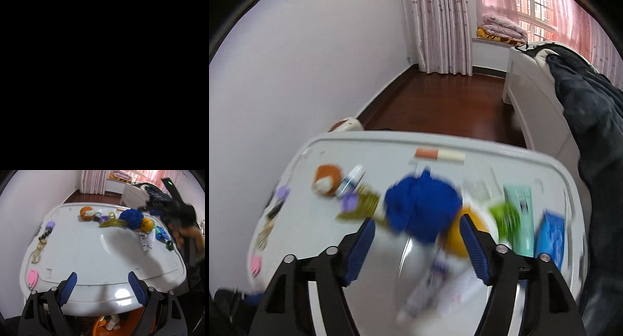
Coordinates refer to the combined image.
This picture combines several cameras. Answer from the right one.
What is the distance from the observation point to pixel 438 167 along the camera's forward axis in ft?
0.868

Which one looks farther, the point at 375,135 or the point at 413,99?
the point at 413,99

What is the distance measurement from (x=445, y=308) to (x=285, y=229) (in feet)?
1.024

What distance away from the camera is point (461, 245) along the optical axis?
0.155 meters

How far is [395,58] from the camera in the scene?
1.152 metres

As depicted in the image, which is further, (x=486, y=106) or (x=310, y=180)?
(x=486, y=106)

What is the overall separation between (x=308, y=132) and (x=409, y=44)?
1.478 m

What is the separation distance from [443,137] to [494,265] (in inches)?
10.09

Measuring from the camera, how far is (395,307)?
0.152 meters

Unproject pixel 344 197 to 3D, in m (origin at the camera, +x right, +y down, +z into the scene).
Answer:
(-0.115, 0.029, 0.234)

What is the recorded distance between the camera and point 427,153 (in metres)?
0.274

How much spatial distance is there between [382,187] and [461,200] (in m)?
0.137

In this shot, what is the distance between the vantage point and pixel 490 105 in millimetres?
1050

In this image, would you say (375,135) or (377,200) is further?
(375,135)

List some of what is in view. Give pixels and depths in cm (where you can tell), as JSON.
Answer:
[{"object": "blue mesh puff", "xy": [421, 204]}, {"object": "orange ball", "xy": [458, 240]}, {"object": "bed", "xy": [532, 85], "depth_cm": 48.5}]

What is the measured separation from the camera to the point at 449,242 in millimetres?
169

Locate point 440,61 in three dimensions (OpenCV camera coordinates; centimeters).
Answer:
(23.4, -123.5, 133.6)

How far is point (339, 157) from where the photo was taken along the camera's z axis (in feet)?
1.025
